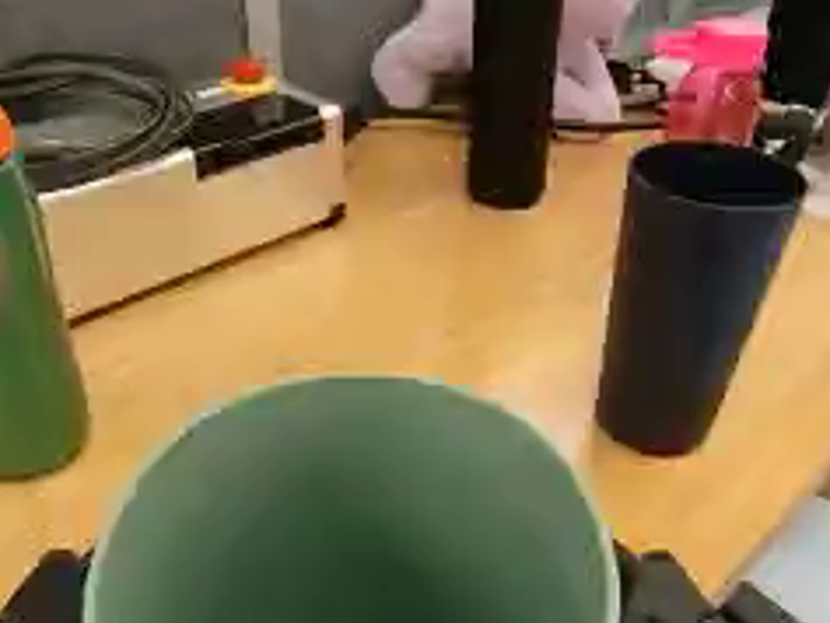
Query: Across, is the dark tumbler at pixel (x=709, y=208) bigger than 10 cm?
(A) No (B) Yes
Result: (A) No
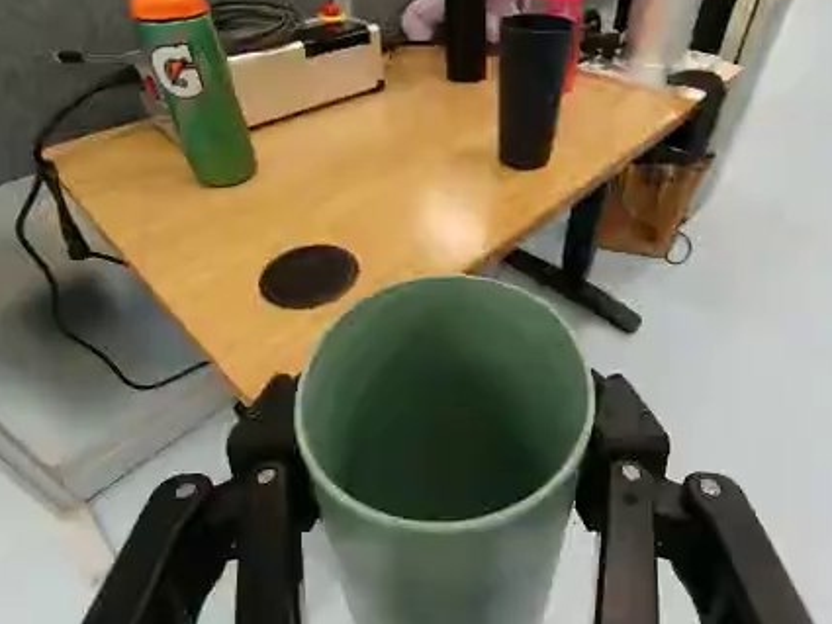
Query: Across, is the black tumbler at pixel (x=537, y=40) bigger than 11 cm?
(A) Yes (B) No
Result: (B) No
